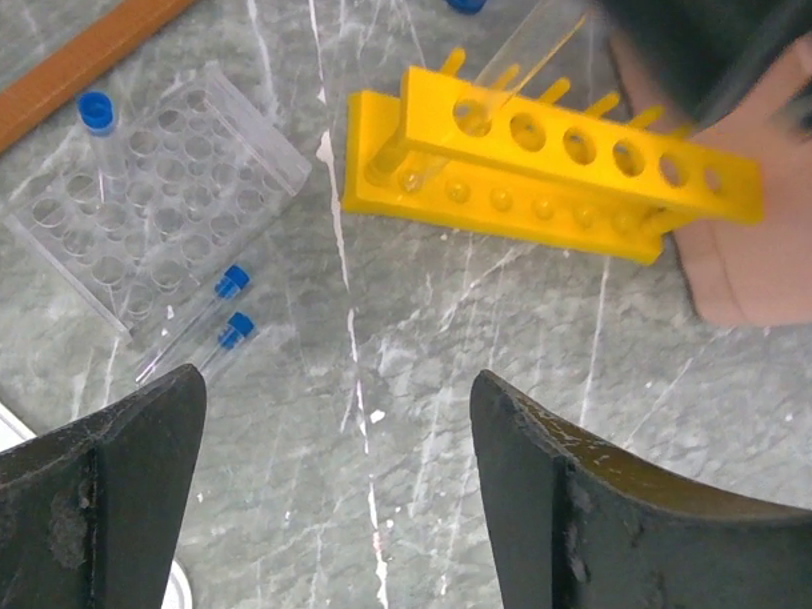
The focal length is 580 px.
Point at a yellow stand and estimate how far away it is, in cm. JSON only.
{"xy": [543, 173], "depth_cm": 29.3}
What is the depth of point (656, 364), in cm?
40.4
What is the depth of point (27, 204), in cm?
29.5
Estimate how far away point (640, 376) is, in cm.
39.7
